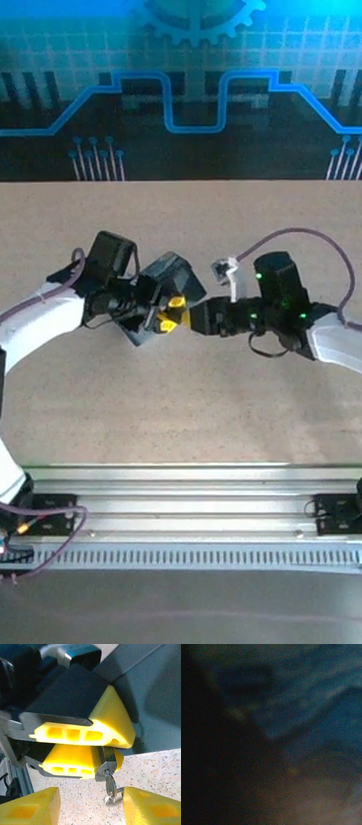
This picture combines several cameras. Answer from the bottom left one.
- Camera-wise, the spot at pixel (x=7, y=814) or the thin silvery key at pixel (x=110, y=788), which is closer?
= spot at pixel (x=7, y=814)
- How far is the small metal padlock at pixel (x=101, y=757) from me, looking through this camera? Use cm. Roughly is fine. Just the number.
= 11
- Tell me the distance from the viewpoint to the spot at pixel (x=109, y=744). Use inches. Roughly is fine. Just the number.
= 4
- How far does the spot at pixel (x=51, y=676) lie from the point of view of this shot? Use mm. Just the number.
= 116
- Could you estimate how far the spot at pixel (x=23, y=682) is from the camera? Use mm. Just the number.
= 105
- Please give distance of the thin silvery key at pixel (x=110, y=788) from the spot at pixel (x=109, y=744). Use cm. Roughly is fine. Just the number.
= 3
